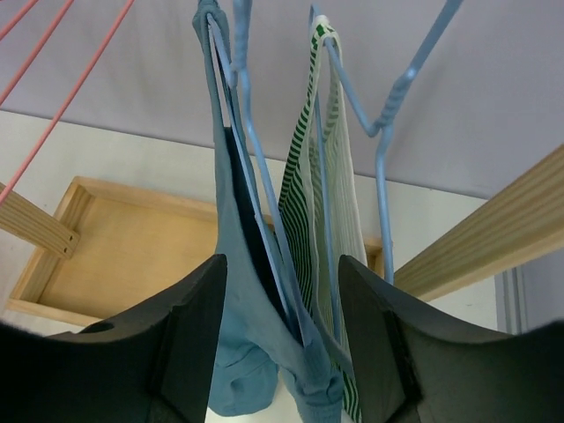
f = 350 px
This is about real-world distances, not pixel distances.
- distance between the point at [544, 104] and the point at [96, 332]: 576mm
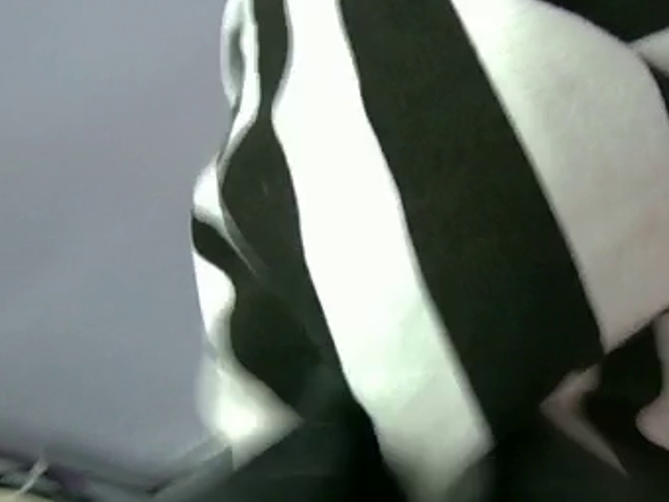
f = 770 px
- distance between the point at [304, 217] and the point at [345, 79]: 18mm
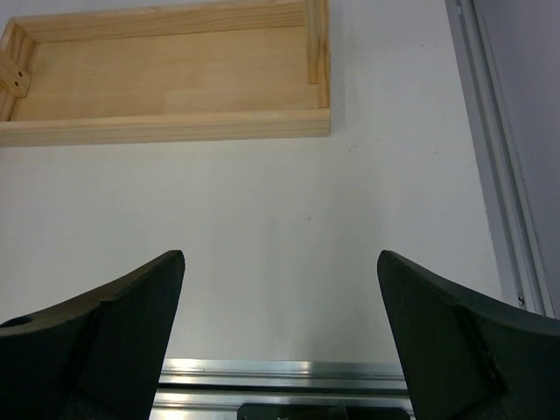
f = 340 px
- distance between the point at [501, 243] and the point at [227, 54]: 521mm
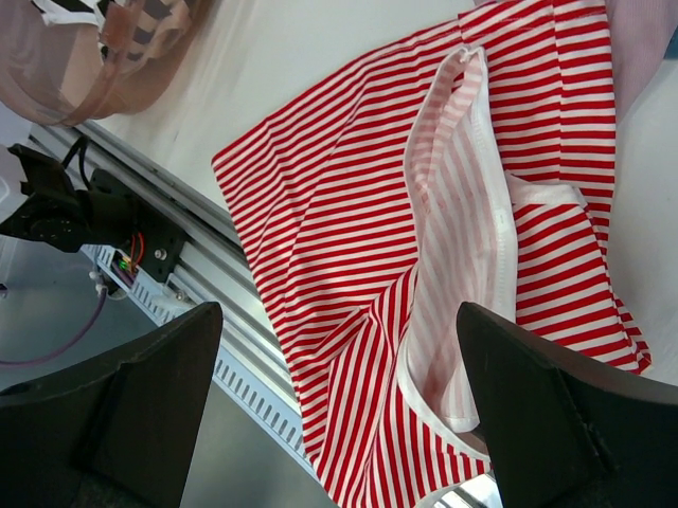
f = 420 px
- distance between the point at [478, 307] and the point at [425, 361]: 156mm
